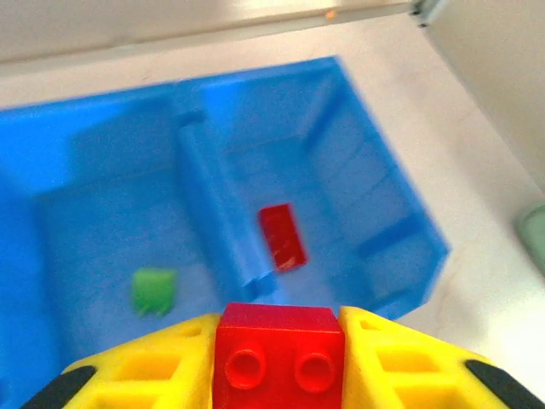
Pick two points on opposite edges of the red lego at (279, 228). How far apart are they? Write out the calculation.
True size: about 6.5 cm
Endpoints: (272, 206), (293, 269)
Size in the image = sqrt((293 - 272)^2 + (269 - 206)^2) = 66 px
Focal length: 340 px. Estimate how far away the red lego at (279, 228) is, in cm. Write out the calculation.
Depth = focal length * true size / size in the image = 340 * 6.5 / 66 = 33.5 cm
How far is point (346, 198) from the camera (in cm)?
34.7
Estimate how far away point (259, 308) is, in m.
0.086
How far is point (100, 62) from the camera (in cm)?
38.9
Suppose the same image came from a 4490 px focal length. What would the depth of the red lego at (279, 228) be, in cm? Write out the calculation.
Depth = focal length * true size / size in the image = 4490 * 6.5 / 66 = 442.2 cm
